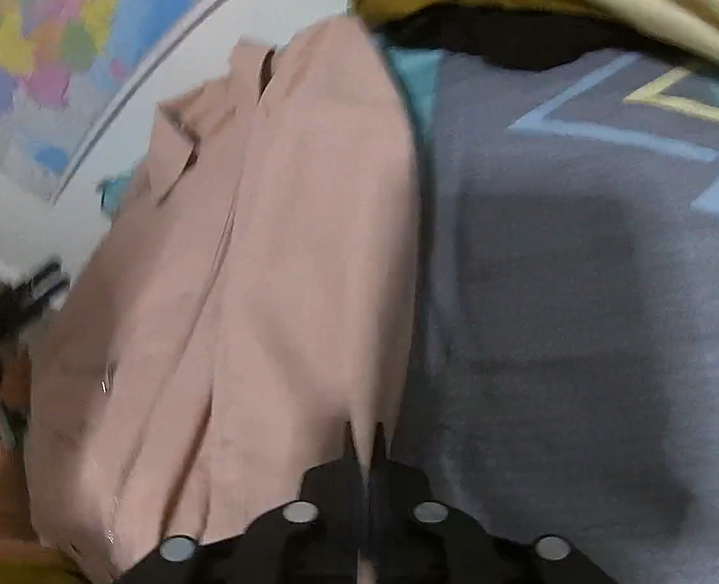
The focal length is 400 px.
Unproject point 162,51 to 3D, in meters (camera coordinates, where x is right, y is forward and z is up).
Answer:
(-0.240, 0.384, 0.311)

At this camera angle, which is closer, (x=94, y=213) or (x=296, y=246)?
(x=296, y=246)

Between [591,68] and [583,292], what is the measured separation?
0.15 metres

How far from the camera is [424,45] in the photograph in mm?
263

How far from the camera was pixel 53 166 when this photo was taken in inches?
20.12

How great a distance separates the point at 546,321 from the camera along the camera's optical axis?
148 millimetres

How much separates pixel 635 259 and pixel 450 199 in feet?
0.32

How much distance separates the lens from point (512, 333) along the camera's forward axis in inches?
6.03

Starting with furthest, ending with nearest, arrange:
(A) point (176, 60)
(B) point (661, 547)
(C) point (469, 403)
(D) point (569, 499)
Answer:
(A) point (176, 60), (C) point (469, 403), (D) point (569, 499), (B) point (661, 547)

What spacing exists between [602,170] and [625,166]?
1.2cm

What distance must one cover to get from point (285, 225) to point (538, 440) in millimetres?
141

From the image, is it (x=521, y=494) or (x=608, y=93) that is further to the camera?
(x=608, y=93)

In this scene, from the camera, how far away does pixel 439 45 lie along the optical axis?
0.26m

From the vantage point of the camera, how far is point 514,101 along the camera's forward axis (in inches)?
7.94

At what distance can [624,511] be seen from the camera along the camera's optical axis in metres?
0.09

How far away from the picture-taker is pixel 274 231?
182 mm

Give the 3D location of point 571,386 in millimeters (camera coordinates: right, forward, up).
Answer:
(80, 131, -33)

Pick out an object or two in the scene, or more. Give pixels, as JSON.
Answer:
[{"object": "coat", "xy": [242, 257]}]
